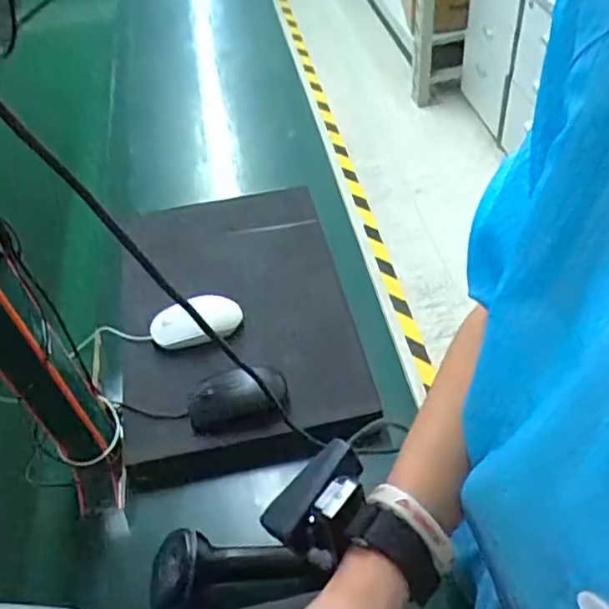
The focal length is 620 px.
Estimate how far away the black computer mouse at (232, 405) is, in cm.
68.4
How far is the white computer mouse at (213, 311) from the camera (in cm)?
75.7
